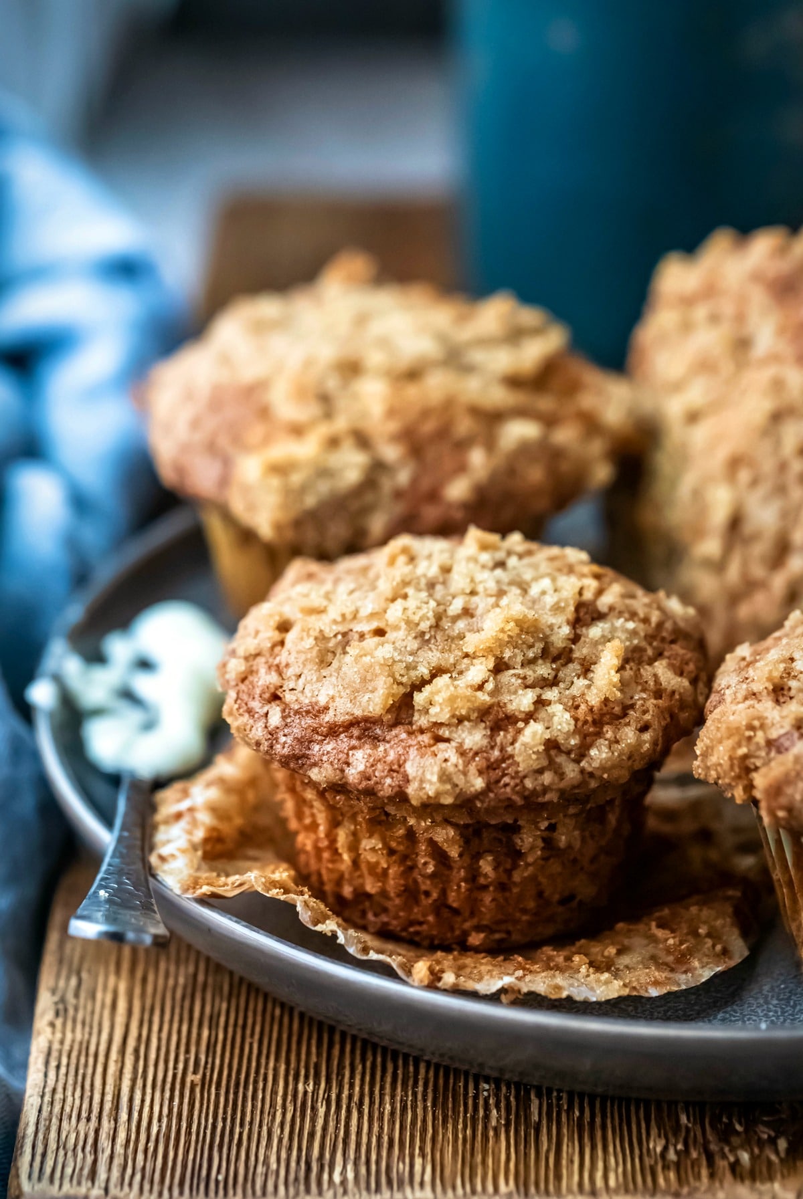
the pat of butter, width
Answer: 3.4 centimetres
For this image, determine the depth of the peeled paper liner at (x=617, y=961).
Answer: 27.7 centimetres
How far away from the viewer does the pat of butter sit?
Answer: 34.4 centimetres
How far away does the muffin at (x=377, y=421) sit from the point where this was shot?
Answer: 34.7 centimetres
